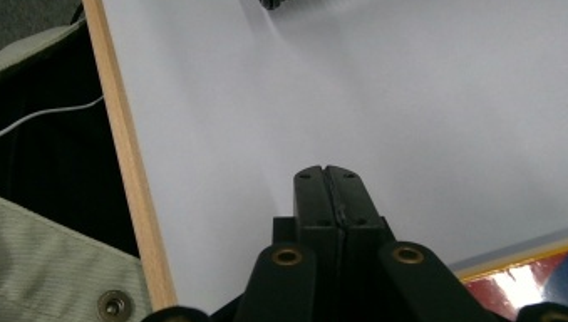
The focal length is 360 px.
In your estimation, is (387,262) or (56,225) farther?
(56,225)

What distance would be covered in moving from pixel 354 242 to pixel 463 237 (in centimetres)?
7.8

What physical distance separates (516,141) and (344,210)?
0.102 meters

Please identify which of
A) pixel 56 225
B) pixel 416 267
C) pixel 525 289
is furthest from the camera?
pixel 56 225

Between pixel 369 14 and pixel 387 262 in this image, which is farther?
pixel 369 14

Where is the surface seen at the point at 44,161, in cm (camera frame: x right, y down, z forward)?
(-13.6, 0.1, 20.8)

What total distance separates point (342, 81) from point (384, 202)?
0.182 ft

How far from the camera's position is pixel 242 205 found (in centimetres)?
14.6

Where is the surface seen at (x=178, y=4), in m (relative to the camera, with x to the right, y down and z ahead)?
(-0.051, -0.076, 0.179)

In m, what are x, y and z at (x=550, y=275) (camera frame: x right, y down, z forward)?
(0.091, 0.039, 0.120)

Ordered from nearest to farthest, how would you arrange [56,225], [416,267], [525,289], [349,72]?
1. [416,267]
2. [525,289]
3. [349,72]
4. [56,225]

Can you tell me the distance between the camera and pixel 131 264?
0.191 metres

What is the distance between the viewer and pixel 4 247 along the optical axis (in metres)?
0.166

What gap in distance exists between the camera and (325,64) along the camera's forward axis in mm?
163

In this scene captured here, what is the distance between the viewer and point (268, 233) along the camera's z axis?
0.141 m

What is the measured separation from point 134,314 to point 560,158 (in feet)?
0.667

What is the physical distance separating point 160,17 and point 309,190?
130 mm

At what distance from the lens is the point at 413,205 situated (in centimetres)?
14.1

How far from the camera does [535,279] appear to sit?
0.386ft

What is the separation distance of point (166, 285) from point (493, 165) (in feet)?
0.456

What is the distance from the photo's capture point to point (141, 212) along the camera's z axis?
6.18 inches

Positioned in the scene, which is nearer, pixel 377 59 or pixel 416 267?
pixel 416 267

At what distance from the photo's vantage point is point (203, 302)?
0.135 metres
